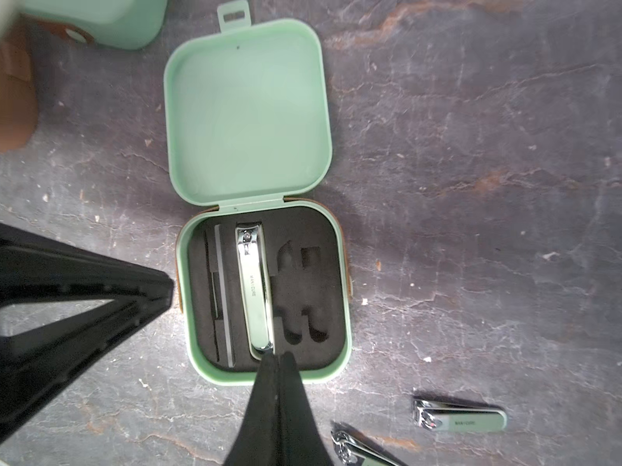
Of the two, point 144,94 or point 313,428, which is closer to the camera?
point 313,428

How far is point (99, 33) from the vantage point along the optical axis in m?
0.156

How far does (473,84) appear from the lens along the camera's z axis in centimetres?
17.8

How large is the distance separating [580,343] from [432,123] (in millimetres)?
158

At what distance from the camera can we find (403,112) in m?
0.179

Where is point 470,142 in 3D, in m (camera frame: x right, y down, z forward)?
(0.101, -0.054, 0.180)

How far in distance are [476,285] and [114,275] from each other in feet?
0.672

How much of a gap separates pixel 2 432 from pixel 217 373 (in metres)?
0.111

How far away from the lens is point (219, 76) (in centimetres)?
17.7

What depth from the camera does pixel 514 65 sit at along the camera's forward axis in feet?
0.582

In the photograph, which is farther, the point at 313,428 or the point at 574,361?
the point at 574,361

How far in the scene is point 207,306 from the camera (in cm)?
17.7

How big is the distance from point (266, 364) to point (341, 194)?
0.121 meters

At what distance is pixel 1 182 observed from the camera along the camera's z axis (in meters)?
0.180

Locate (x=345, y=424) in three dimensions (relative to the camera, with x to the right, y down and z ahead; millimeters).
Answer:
(23, 124, 189)

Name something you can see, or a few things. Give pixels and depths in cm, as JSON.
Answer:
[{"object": "open mint case", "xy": [249, 113], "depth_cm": 17.8}, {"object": "thin file", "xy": [224, 306], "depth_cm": 17.7}, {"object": "large clipper", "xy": [255, 289], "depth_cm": 17.8}, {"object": "small clipper", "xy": [459, 419], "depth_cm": 18.7}, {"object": "black insert", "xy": [333, 274], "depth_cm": 17.7}]

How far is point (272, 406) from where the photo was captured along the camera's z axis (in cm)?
7.0
